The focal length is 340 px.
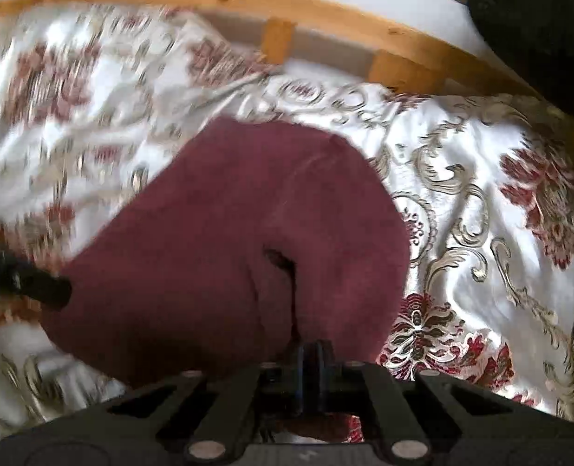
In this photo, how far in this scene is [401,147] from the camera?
0.39 metres

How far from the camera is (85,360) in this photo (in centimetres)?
17.6

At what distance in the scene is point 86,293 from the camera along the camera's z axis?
0.18m

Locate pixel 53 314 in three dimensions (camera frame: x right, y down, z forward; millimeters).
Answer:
(-146, 46, 173)

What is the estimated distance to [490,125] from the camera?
0.38 metres

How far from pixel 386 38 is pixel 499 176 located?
30.7 centimetres

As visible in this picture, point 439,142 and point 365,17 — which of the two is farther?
point 365,17

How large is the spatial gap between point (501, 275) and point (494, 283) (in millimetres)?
14

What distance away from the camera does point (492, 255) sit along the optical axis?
0.928ft

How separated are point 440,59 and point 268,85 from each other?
0.926 ft

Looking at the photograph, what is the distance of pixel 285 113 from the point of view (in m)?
0.43

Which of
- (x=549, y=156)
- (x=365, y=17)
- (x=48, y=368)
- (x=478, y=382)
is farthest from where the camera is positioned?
(x=365, y=17)

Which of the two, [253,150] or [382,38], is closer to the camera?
[253,150]

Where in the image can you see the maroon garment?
[222,242]

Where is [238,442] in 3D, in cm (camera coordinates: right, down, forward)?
(-1.0, 3.9, 5.6)

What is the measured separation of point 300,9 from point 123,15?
30.6 cm

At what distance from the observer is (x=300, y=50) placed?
1.780 ft

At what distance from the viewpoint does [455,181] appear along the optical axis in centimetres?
34.6
